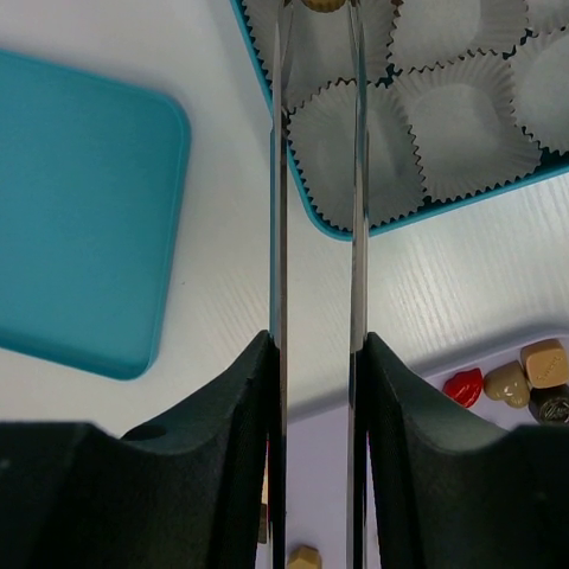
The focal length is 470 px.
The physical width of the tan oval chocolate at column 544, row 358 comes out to 1 in.
